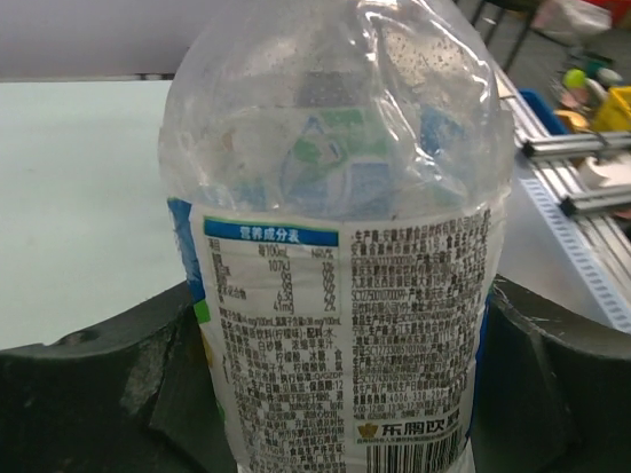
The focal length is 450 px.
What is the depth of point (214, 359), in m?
0.089
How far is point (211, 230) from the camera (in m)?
0.077
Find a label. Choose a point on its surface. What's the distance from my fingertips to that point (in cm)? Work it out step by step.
Where the fingertips would meet: at (350, 254), depth ≈ 14.9 cm
Label: at (342, 326), depth ≈ 8.3 cm
Forward = object depth − fingertip depth = 8.3 − 14.9 = -6.6 cm
Right of the fingertips ≈ 0.0 cm
Down from the fingertips ≈ 0.5 cm
Distance = √(forward² + right² + down²) = √((-6.6)² + 0.0² + 0.5²) = 6.6 cm
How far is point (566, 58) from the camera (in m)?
2.986
